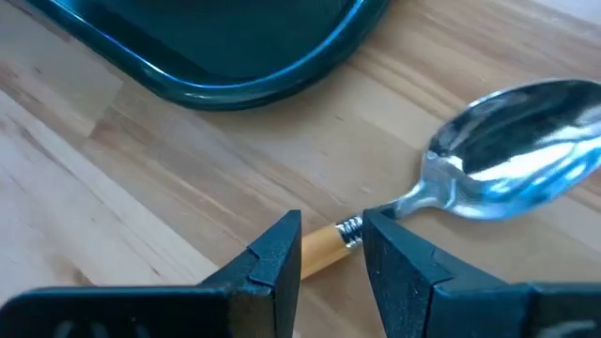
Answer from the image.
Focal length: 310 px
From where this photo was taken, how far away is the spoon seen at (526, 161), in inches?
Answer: 4.2
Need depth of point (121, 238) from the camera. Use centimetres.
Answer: 14.8
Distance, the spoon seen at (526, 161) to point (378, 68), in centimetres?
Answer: 6.7
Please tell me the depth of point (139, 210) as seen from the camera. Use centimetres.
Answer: 14.8
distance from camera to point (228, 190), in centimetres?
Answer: 14.0
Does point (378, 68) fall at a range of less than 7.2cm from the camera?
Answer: Nope
